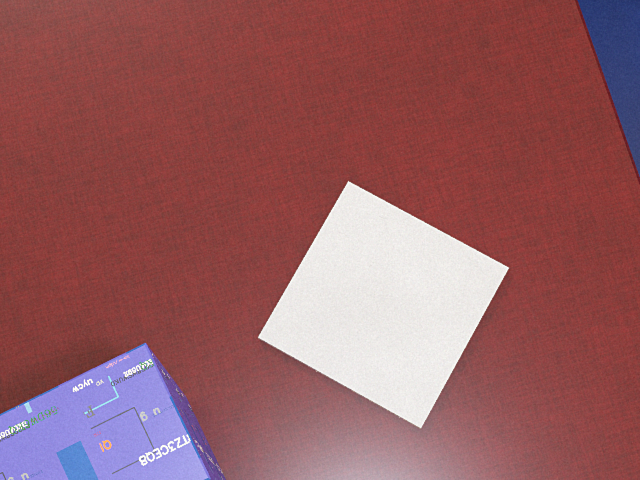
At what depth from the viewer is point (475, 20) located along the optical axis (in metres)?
0.826

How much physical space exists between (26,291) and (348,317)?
165mm

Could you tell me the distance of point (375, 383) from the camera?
0.778m

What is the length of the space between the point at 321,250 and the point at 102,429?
21.3 centimetres

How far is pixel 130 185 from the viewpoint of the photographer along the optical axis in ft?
2.650

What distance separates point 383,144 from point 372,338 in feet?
0.340

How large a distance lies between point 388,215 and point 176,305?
11.8 cm

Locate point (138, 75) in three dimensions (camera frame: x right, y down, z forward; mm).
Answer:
(-96, -87, 822)

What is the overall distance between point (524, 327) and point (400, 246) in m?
0.075

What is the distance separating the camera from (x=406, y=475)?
77.1 cm

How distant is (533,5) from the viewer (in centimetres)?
82.7

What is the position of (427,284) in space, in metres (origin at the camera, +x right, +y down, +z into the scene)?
(0.055, 0.023, 0.789)

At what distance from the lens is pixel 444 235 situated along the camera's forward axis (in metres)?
0.794

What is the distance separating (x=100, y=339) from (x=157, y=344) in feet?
0.096

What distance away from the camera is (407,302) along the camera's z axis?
787 millimetres

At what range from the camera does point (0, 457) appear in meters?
0.610

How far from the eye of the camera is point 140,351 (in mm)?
619

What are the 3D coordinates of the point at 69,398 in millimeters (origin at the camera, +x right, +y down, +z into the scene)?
(-99, 63, 615)
